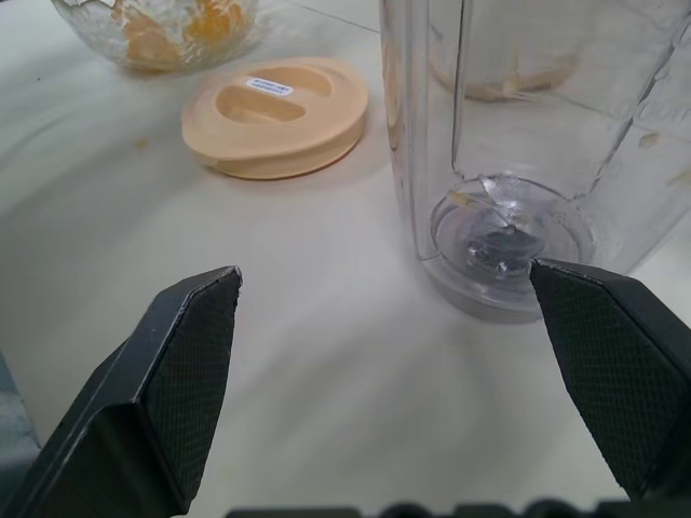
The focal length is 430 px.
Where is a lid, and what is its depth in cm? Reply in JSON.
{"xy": [274, 119], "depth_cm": 29.2}
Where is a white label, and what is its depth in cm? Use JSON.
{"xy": [265, 85], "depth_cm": 29.0}
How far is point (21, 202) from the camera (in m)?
0.272
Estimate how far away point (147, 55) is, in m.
0.364
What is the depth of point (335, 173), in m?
0.272
